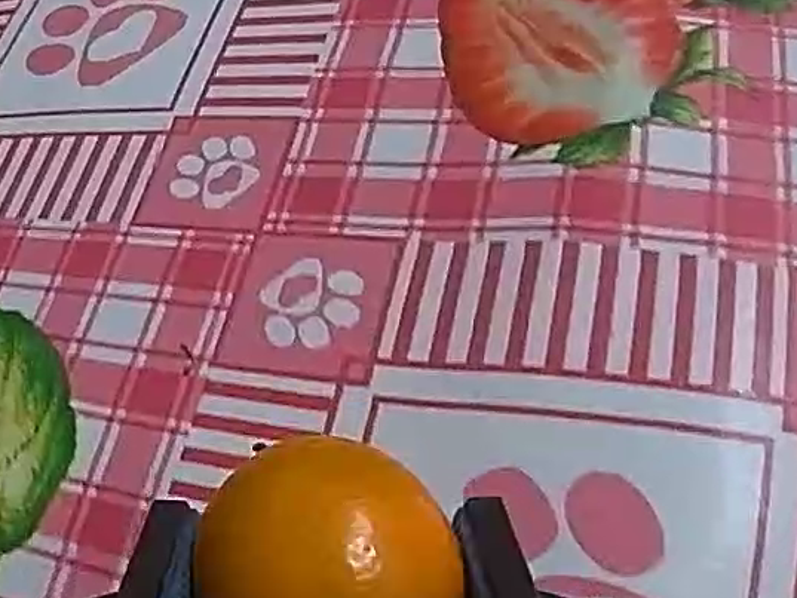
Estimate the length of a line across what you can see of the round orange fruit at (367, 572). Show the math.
True size ≈ 3.1 cm
Edges: (193, 572), (463, 572)
Size in pixels = 463 - 193 = 270 px
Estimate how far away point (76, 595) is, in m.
0.148
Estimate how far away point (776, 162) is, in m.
0.147
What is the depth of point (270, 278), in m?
0.168
